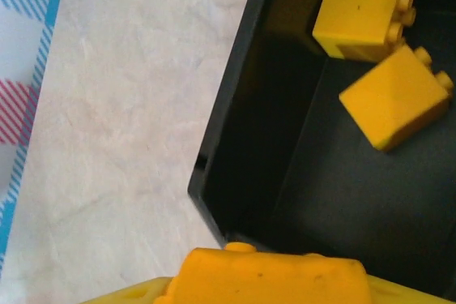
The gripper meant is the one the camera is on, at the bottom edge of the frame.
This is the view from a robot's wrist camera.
Prompt: how far in front of the tool tip is the yellow-orange lego at 400,96, along the approach
Measure in mm. Roughly is fine. Format: JSON
Response: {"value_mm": 79}

Prompt: I'd like the distance from the camera to the black bin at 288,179. Measure in mm. Roughly is fine. Format: JSON
Response: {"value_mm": 210}

Prompt: In the gripper's frame, what is the left/right and up/down move toward the yellow-orange lego at 400,96? Measure in mm. Roughly is fine. Format: JSON Count right and up as positive.
Response: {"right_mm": 65, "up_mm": 39}

Prompt: So if I just push forward from here, do I pass within 20 mm of the black bin? Format: JSON
Response: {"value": false}

